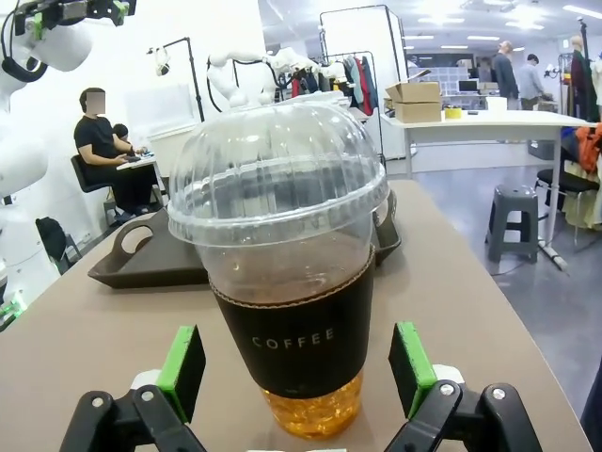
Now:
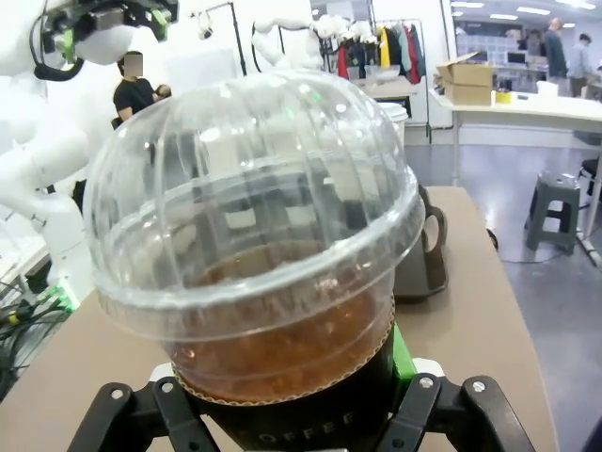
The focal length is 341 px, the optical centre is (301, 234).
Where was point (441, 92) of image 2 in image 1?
[392, 115]
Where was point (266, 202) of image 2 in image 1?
moved
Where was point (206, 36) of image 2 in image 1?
[163, 72]
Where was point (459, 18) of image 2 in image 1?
[410, 51]
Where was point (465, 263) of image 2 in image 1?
[419, 233]
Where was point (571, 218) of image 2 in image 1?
[531, 228]
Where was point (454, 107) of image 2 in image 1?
[405, 125]
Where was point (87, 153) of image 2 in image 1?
[44, 163]
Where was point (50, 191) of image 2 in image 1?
[7, 202]
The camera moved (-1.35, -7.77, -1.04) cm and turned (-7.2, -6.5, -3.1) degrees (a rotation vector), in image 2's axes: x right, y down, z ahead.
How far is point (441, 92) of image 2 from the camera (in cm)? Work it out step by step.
Match in image 1: (392, 115)
Lens distortion: too large to triangulate
Estimated depth ≈ 157.8 cm
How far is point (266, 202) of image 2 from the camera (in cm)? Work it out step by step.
Match in image 1: it moved, so can't triangulate
Estimated depth ≈ 7.5 cm
